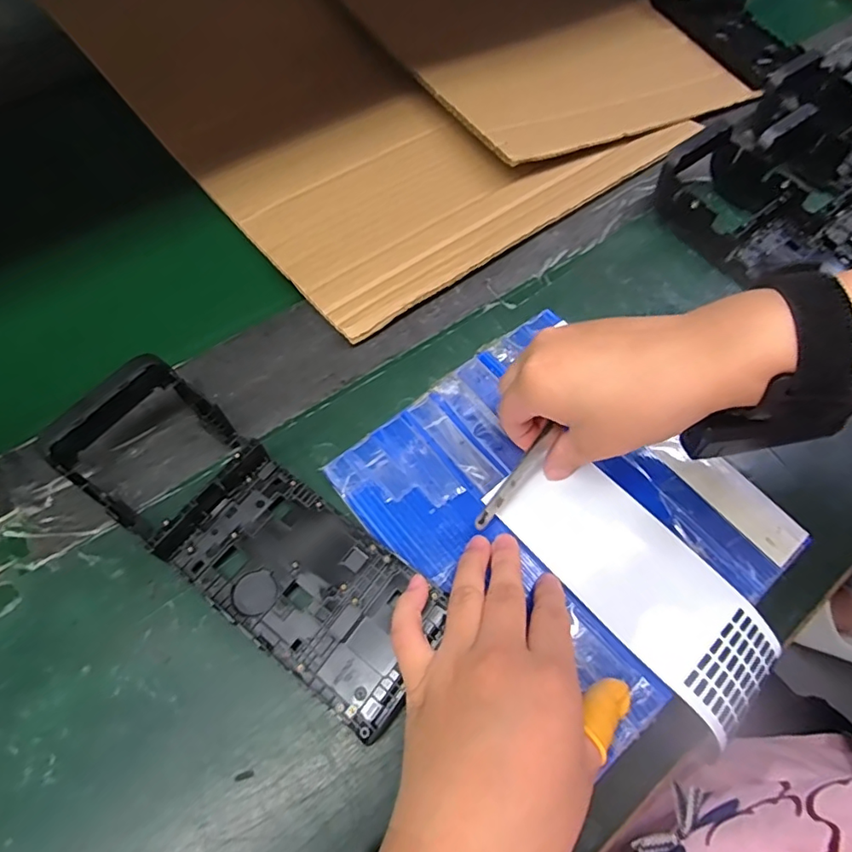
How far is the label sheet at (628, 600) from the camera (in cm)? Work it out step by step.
Endpoints: (537, 474), (754, 693)
Real size ≈ 16.3 cm
Apparent size = √((754 - 537)² + (693 - 474)²) = 308 px
Focal length ≈ 540 px
Distance = focal length · real size / apparent size = 540 · 16.3 / 308 = 28.6 cm
